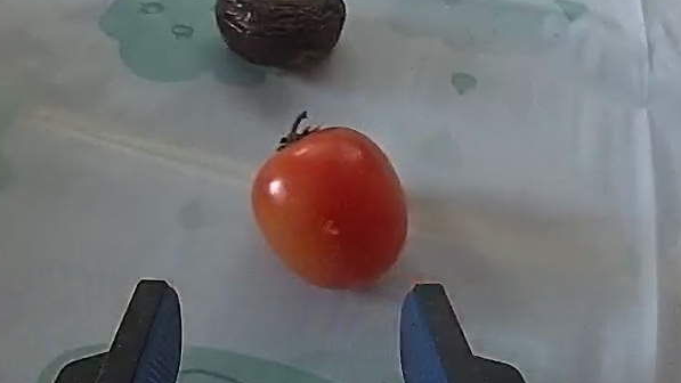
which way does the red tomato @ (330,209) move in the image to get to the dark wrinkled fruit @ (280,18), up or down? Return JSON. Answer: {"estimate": "up"}
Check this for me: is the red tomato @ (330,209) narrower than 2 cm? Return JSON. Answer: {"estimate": false}
